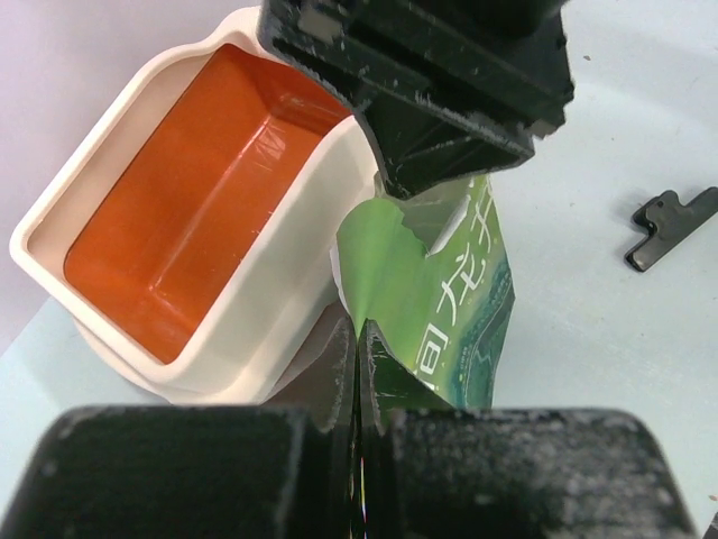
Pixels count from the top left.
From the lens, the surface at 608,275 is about 16 inches away.
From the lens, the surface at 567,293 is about 16 inches away.
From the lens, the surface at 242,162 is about 22 inches away.
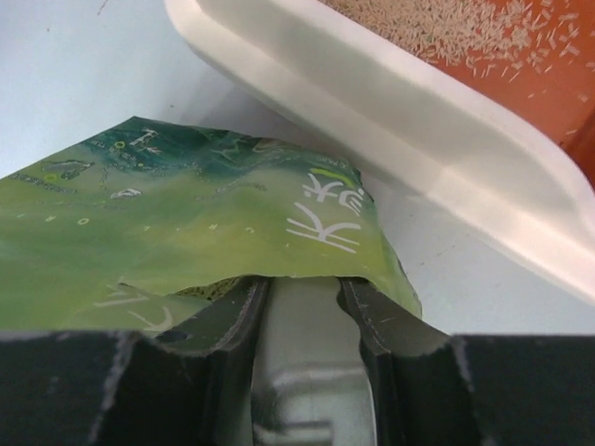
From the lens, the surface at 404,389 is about 2 inches away.
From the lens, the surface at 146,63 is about 14 inches away.
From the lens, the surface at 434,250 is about 13 inches away.
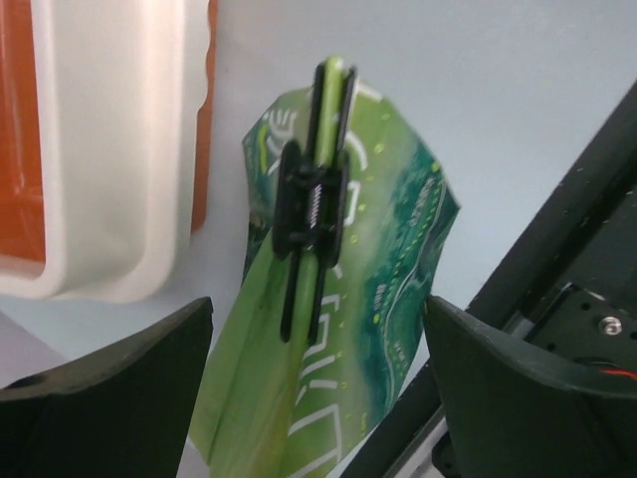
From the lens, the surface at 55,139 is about 7 inches away.
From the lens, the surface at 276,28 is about 12 inches away.
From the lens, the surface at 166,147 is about 9 inches away.
